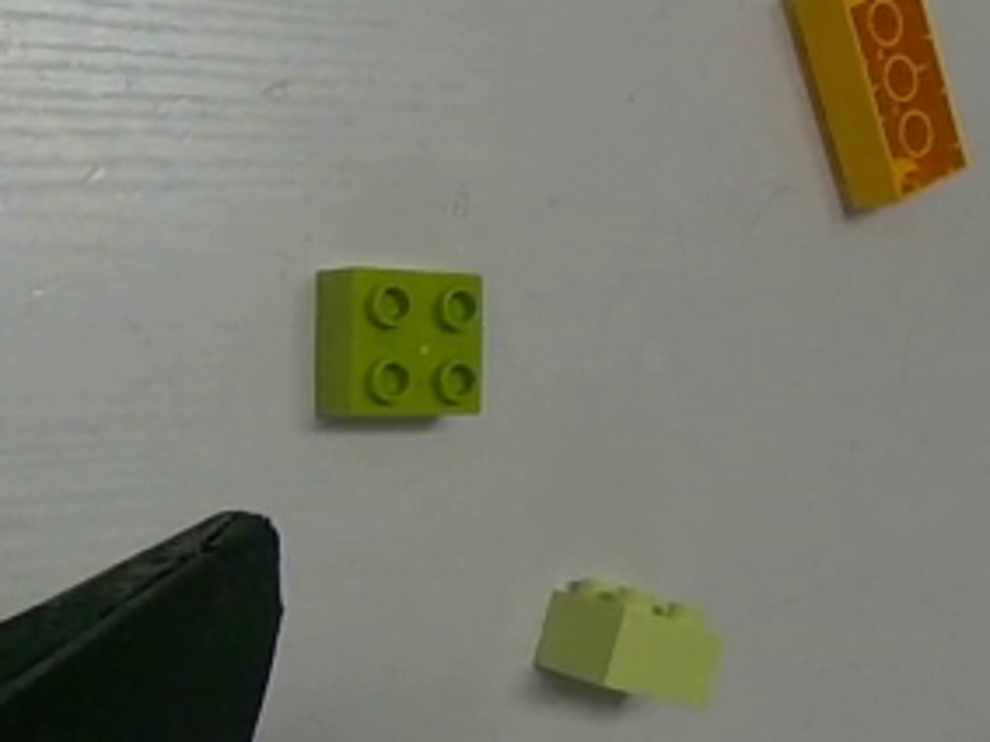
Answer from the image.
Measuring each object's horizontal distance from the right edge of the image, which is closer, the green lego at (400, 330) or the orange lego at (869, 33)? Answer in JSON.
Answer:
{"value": "the orange lego"}
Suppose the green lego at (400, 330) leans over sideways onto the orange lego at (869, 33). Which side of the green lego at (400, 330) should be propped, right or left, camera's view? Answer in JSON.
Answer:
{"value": "right"}
